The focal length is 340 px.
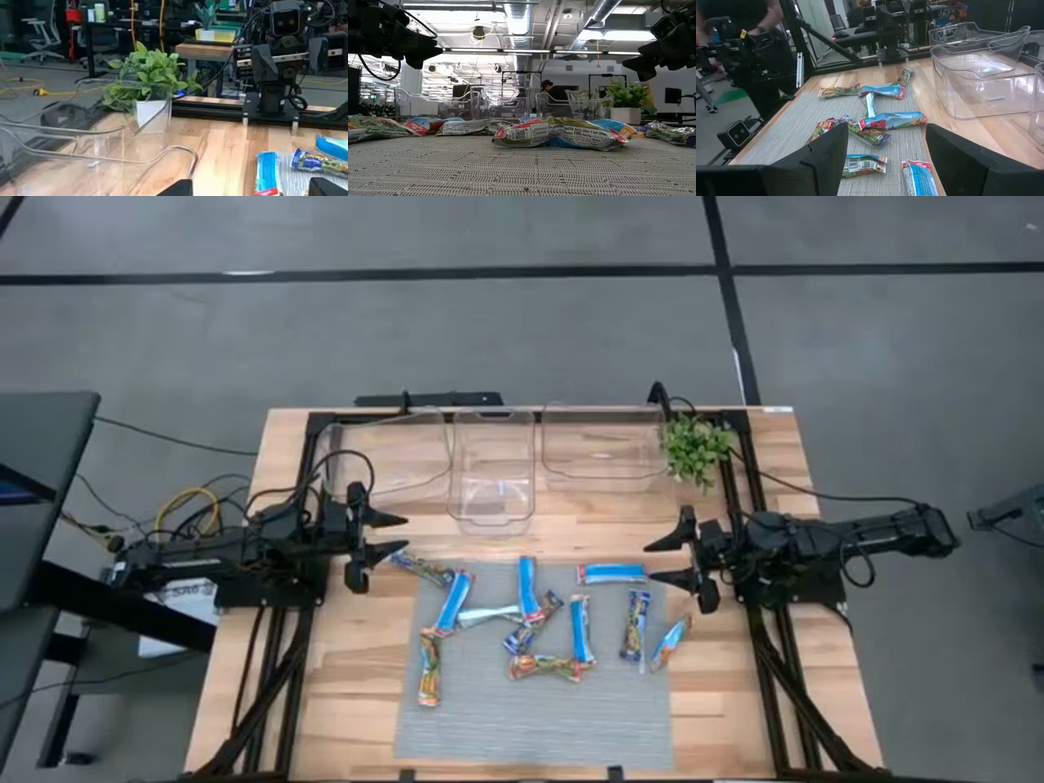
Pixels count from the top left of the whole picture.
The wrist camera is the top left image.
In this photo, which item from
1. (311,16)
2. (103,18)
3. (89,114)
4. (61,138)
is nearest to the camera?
(311,16)

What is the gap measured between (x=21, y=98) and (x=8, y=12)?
1.821 metres

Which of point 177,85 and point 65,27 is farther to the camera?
point 65,27

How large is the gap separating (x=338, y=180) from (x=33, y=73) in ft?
17.813

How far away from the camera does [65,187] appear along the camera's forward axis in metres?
0.486

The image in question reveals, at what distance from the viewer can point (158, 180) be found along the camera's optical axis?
502 millimetres

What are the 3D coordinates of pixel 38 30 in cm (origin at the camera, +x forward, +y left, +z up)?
(557.0, 198.9, 98.7)

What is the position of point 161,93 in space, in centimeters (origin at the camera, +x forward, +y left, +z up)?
(64.8, 2.1, 0.6)

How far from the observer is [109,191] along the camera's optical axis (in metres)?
0.475

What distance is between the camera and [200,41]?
2.426 m

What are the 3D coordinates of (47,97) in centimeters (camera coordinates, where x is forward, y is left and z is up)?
(424.7, 145.6, -0.3)

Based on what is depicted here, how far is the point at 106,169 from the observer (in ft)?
1.758

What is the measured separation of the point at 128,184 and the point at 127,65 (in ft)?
0.813

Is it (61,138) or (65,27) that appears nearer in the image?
(61,138)

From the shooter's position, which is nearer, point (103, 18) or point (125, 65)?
point (125, 65)

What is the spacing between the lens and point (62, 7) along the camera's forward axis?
17.835ft

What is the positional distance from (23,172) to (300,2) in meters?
0.502

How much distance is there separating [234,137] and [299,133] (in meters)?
0.143

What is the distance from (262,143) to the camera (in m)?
0.634

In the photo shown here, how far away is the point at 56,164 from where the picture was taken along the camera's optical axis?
55.3cm

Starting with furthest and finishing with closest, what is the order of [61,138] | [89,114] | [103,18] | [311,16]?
1. [103,18]
2. [89,114]
3. [61,138]
4. [311,16]

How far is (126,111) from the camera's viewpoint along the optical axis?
2.269ft

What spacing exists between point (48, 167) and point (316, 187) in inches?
20.13
